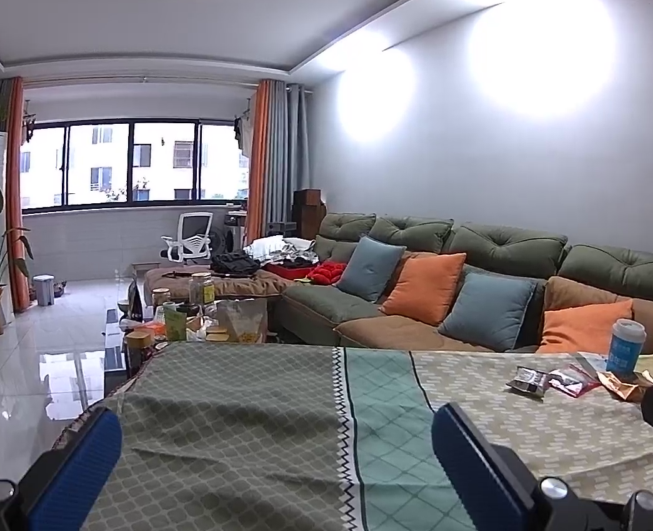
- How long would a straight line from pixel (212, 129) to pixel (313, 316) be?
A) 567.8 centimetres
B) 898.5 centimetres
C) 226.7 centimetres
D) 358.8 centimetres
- D
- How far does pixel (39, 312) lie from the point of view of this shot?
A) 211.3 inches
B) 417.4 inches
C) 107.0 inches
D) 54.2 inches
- C
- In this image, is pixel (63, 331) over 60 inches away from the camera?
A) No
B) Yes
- B
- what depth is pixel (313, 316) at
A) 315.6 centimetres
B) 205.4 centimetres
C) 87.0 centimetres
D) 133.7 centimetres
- B
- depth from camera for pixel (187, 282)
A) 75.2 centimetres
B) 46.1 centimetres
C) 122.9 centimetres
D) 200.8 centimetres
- D
